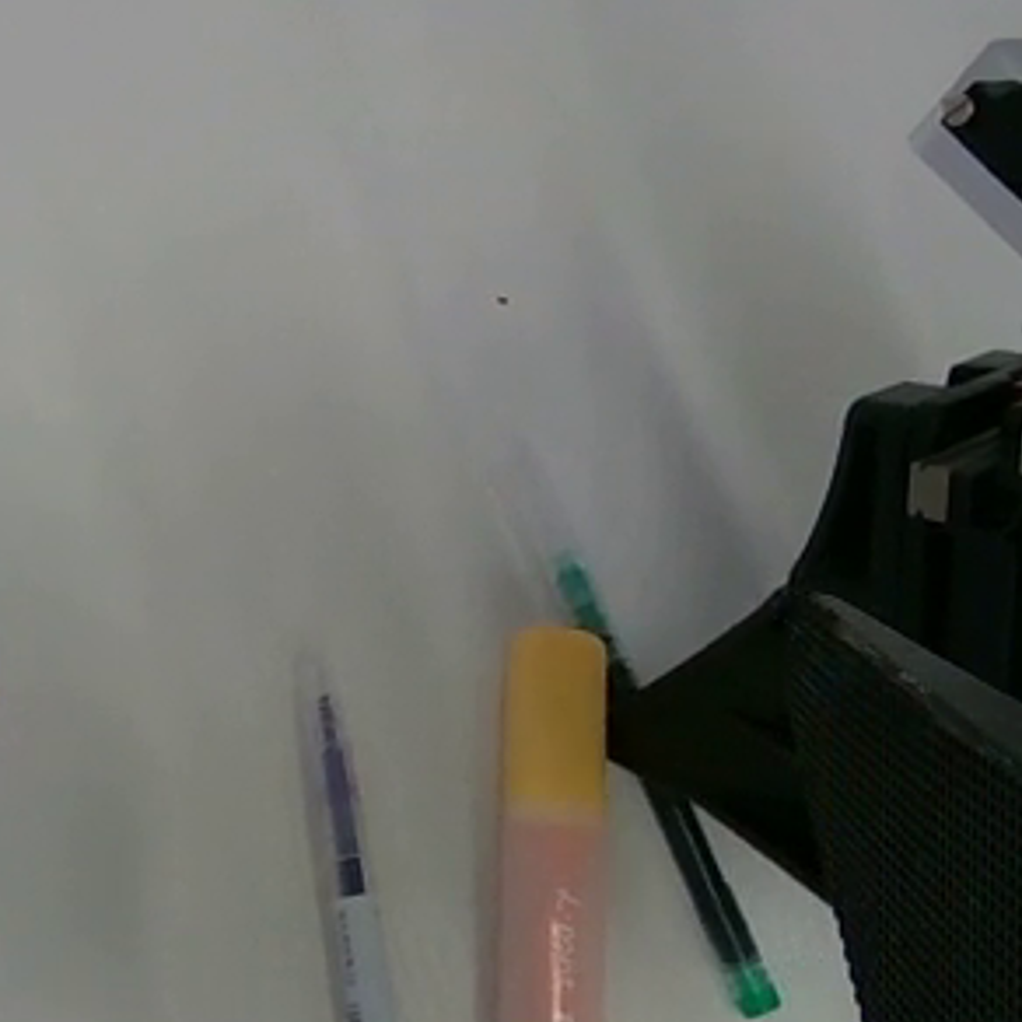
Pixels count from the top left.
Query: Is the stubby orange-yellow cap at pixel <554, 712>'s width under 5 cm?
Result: yes
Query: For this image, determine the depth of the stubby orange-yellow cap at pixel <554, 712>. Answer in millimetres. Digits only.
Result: 316
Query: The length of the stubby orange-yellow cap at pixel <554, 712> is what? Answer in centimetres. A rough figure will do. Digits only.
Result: 4
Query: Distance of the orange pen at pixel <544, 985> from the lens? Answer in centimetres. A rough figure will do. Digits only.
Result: 30
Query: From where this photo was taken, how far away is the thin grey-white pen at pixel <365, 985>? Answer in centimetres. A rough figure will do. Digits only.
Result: 29
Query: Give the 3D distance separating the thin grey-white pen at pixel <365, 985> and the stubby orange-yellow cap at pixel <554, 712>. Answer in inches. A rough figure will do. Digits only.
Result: 3
